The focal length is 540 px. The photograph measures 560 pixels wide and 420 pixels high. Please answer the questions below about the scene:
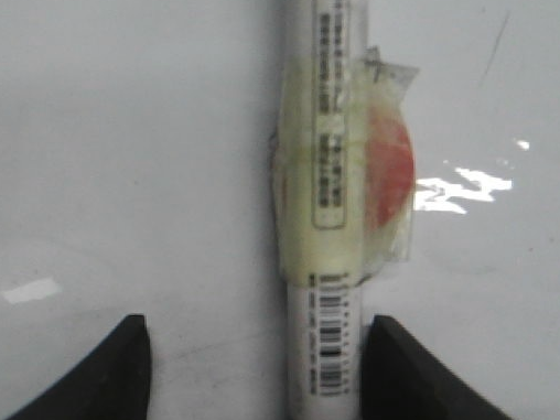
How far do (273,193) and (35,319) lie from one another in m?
0.064

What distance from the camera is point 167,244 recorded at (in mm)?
125

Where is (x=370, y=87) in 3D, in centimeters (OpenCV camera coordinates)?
(1.8, -2.4, 10.8)

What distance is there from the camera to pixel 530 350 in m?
0.127

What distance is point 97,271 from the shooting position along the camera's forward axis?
4.94 inches

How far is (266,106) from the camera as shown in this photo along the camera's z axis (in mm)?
123

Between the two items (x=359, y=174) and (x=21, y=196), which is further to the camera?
(x=21, y=196)

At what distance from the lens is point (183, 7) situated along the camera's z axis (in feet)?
0.401

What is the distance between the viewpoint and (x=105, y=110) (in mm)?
123

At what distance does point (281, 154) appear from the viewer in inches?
4.20

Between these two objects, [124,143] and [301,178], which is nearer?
[301,178]

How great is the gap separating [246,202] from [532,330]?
71mm

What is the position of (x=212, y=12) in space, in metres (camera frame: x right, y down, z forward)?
(-0.015, -0.045, 0.122)

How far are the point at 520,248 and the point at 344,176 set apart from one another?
0.051 metres

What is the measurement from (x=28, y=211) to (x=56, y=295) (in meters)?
0.021

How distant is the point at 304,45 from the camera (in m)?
0.099

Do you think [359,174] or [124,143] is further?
[124,143]

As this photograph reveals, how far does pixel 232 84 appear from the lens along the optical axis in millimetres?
123

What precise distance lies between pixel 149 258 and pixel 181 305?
13 millimetres

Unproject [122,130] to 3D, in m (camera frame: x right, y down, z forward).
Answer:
(-0.036, -0.018, 0.124)

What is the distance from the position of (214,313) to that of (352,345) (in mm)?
35
